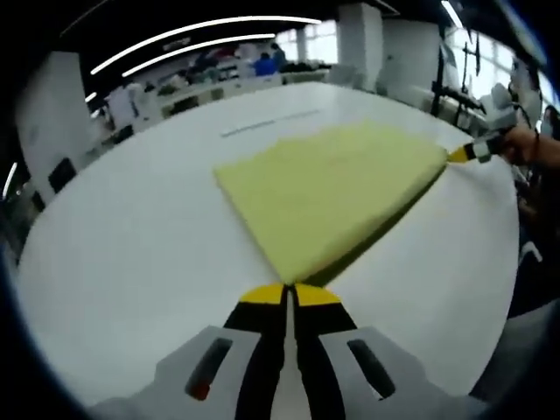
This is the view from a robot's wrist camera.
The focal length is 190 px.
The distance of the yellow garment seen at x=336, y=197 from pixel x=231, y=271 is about 0.125 m.
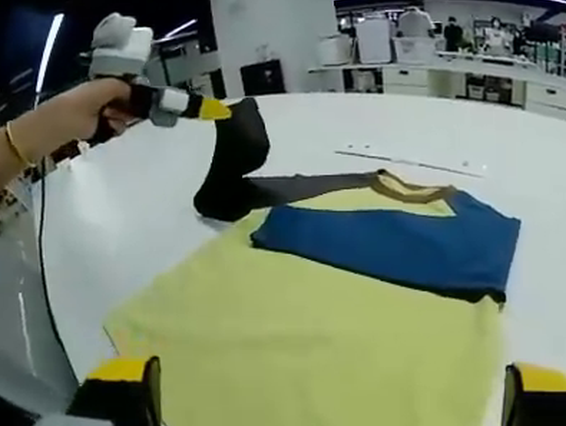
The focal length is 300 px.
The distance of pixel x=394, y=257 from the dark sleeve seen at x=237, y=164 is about 0.232 m.
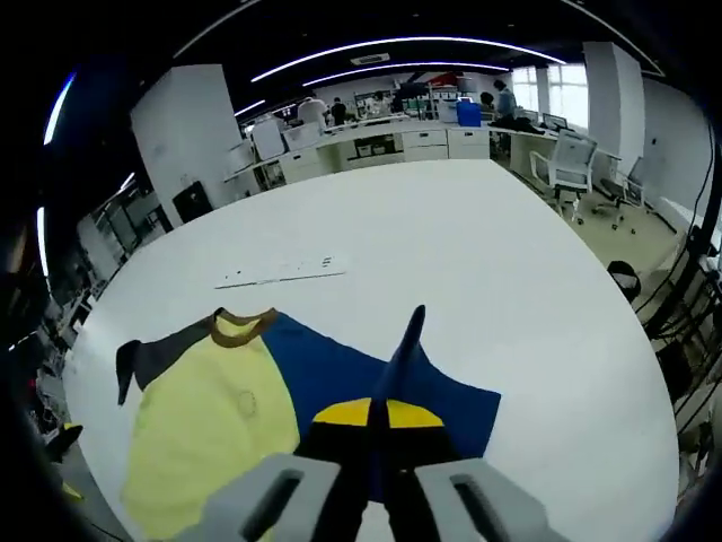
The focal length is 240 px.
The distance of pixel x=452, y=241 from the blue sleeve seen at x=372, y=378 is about 0.265 m.
